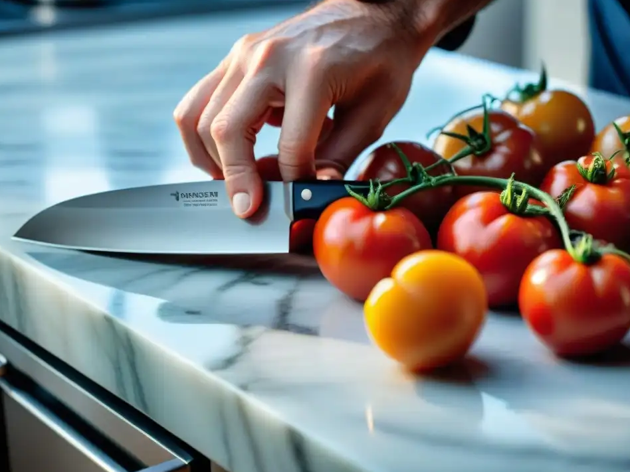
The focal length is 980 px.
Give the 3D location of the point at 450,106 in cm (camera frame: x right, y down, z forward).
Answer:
(20, -19, 146)

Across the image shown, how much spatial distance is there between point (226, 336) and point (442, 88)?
907 mm

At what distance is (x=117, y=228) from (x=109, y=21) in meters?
1.24

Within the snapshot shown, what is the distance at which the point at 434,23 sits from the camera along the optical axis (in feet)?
3.61

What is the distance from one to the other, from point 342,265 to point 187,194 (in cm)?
19

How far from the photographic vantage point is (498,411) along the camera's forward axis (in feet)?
2.12

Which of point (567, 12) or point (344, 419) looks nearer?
point (344, 419)

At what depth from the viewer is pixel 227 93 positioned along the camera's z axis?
972 millimetres

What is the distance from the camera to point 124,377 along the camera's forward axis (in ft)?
2.56

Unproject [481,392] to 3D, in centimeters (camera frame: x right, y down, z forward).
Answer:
(11, 11, 67)

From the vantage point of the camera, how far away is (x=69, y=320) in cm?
84

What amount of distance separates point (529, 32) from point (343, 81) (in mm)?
2288

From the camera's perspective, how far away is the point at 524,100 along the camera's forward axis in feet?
3.48

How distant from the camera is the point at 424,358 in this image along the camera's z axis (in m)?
0.68

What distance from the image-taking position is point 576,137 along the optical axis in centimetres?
102

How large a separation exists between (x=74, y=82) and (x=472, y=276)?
106 cm

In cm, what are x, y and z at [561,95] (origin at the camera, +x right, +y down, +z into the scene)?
(26, -15, 104)

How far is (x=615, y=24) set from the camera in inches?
70.9

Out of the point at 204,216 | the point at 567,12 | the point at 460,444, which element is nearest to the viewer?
the point at 460,444

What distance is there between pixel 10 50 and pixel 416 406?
1.38 m

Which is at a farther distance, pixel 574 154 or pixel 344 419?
pixel 574 154

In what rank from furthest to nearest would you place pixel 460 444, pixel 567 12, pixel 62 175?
pixel 567 12, pixel 62 175, pixel 460 444

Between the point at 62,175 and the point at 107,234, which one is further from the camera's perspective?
the point at 62,175
